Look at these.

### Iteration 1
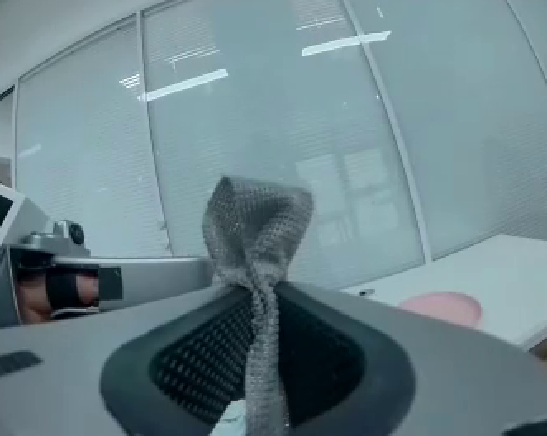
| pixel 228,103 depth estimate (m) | 0.978 |
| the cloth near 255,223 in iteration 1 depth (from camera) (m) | 0.106 |

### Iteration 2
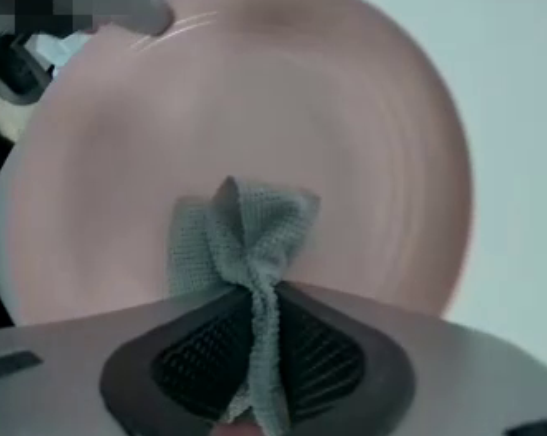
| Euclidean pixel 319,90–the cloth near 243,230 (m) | 0.086 |
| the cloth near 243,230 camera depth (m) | 0.112 |
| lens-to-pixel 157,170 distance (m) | 0.141 |
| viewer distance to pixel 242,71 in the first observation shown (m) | 0.960 |
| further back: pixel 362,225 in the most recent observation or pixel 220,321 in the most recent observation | pixel 362,225 in the most recent observation |
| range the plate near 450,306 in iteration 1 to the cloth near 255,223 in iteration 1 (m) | 0.775 |
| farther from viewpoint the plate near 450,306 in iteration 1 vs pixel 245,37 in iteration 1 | pixel 245,37 in iteration 1 |
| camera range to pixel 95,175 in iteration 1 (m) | 1.046 |
